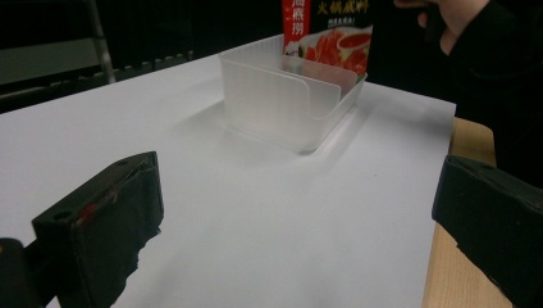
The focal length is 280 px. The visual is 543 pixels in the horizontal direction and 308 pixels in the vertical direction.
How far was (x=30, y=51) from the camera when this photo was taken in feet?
4.53

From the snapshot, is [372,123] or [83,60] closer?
[372,123]

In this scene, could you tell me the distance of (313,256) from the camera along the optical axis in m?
0.22

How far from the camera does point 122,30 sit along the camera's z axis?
2.17m

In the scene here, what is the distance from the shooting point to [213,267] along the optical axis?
20.5cm

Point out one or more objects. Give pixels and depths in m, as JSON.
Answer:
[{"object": "bin", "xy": [288, 102], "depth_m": 0.298}, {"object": "packet", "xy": [333, 39], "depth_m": 0.437}]

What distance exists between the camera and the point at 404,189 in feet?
0.97

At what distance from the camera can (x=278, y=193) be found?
0.28 meters

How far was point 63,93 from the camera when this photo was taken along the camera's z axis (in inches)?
72.89

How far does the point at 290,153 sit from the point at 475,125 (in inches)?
14.67

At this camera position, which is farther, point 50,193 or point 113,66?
point 113,66

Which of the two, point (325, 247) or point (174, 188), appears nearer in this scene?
point (325, 247)

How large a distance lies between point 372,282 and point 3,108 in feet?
7.23

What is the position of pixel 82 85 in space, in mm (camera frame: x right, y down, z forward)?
(-1343, -490, 1959)

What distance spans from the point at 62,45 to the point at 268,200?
176.3 centimetres

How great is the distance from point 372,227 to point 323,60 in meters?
0.30

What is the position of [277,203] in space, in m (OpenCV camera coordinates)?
(0.005, 0.046, 0.265)

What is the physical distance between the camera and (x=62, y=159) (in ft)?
0.96
